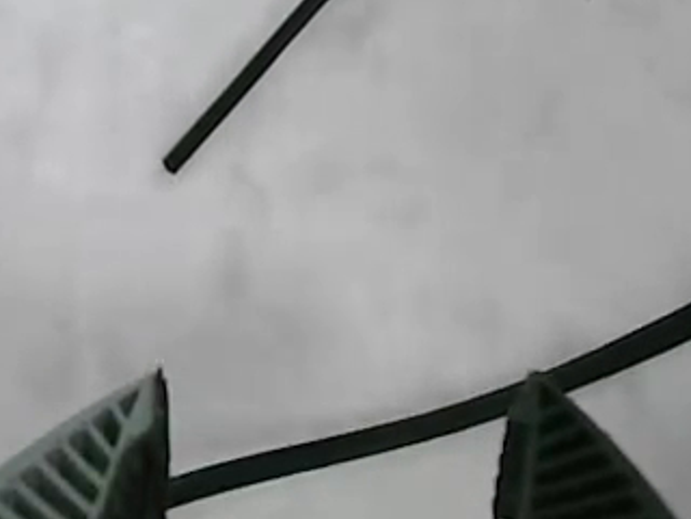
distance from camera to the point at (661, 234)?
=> roughly 0.157 m
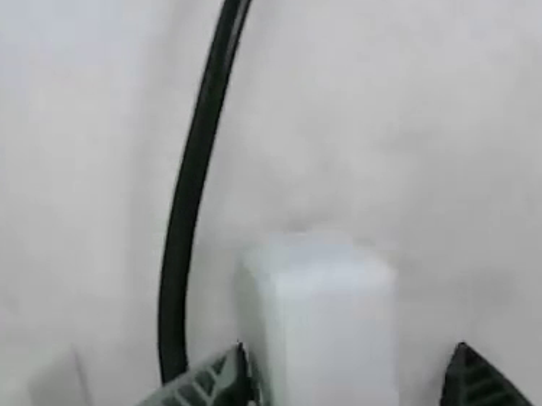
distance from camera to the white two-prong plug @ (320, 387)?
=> roughly 0.101 m
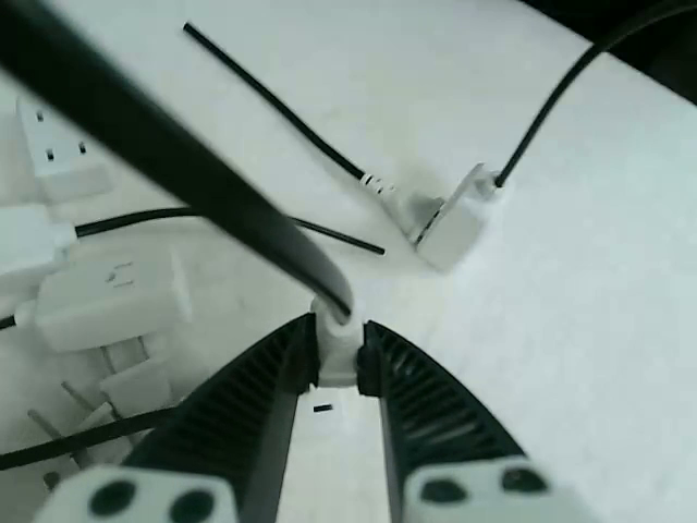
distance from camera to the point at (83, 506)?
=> roughly 0.069 m
